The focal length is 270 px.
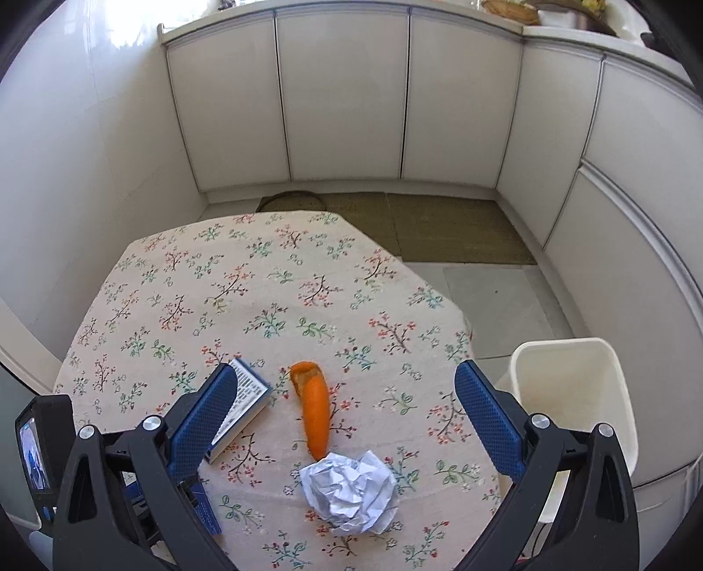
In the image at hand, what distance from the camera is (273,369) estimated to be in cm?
27.7

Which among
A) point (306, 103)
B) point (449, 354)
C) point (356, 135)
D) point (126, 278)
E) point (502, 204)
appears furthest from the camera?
point (502, 204)

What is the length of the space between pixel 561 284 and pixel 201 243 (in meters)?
0.913

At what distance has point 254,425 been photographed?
234 millimetres

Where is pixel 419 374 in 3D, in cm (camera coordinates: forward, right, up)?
(26.9, 7.7, -8.8)

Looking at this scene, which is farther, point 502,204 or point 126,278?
point 502,204

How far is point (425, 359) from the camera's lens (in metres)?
0.281

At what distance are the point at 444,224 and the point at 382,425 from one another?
0.812 meters

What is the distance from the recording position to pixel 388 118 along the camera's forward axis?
76.3 cm

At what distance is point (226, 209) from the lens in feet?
3.296

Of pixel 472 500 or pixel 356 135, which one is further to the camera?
pixel 356 135

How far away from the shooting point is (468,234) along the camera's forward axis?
0.858m

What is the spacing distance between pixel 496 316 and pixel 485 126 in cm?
67.3

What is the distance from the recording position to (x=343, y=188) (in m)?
1.004

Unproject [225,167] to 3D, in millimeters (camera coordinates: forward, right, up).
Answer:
(890, -464, 472)

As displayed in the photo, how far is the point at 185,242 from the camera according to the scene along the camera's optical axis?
409 millimetres

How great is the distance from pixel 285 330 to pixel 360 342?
8.8 centimetres
